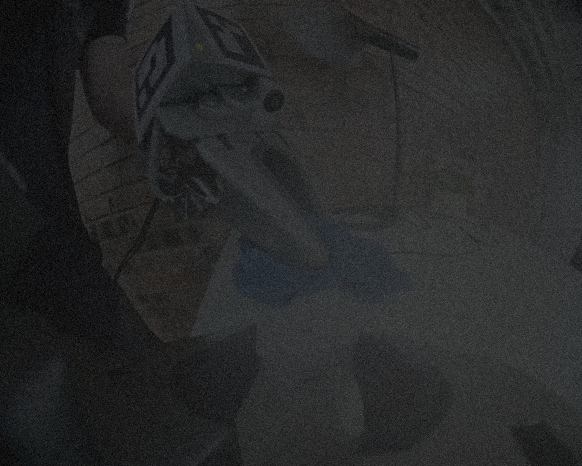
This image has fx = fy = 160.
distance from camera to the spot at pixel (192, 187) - 10 cm
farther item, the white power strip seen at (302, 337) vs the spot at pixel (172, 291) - the spot at pixel (172, 291)
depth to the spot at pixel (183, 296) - 43 cm
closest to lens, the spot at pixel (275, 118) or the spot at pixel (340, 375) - the spot at pixel (340, 375)
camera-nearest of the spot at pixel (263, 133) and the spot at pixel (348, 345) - the spot at pixel (348, 345)
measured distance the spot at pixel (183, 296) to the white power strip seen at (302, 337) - 51 cm
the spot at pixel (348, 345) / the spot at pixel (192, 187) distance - 13 cm
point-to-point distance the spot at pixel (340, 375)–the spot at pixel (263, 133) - 18 cm
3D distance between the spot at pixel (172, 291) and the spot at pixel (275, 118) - 53 cm
